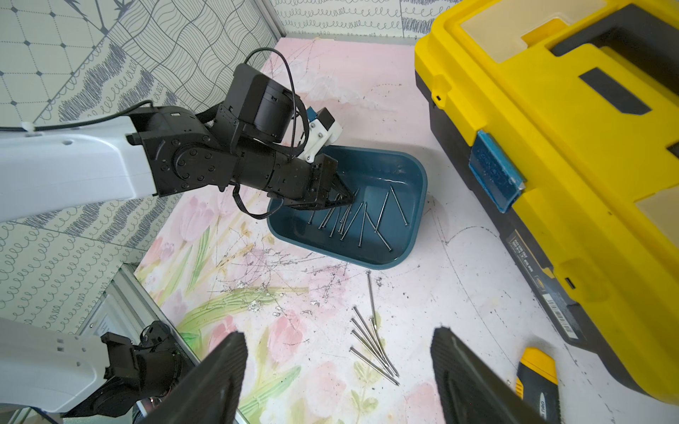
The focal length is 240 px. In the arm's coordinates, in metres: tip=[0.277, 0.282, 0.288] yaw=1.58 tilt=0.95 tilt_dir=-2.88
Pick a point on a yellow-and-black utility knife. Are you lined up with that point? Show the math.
Yellow-and-black utility knife: at (536, 385)
Where the gripper would land if it went straight down: (403, 333)
Offset right in the picture ≈ 0.134 m
Offset up in the picture ≈ -0.045 m
Picture right, in the arm's axes = (cos(yaw), sin(yaw)) = (cos(1.58), sin(1.58)) = (-0.009, 1.000)
Picture up, in the arm's axes = (-sin(yaw), cos(yaw)) = (-1.000, -0.009)
Move = offset right × picture right + offset up × picture up = 0.134 × (-0.009, 1.000) + (-0.045) × (-1.000, -0.009) = (0.044, 0.134) m
Goal = tip + move = (0.277, 0.282) + (0.044, 0.134) = (0.321, 0.416) m
Distance to move = √(0.044² + 0.134²) = 0.141 m
Lined up (within 0.02 m)? 0.141 ≥ 0.02, so no
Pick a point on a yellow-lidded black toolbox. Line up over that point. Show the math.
Yellow-lidded black toolbox: at (551, 147)
Where the gripper would land if it went straight down: (403, 333)
Offset right in the picture ≈ 0.137 m
Offset up in the picture ≈ 0.118 m
Picture right, in the arm's axes = (cos(yaw), sin(yaw)) = (cos(1.58), sin(1.58)) = (-0.009, 1.000)
Picture up, in the arm's axes = (-sin(yaw), cos(yaw)) = (-1.000, -0.009)
Move = offset right × picture right + offset up × picture up = 0.137 × (-0.009, 1.000) + 0.118 × (-1.000, -0.009) = (-0.119, 0.136) m
Goal = tip + move = (0.277, 0.282) + (-0.119, 0.136) = (0.158, 0.418) m
Distance to move = √((-0.119)² + 0.136²) = 0.181 m
Lined up to begin with (within 0.02 m)? 0.181 ≥ 0.02, so no
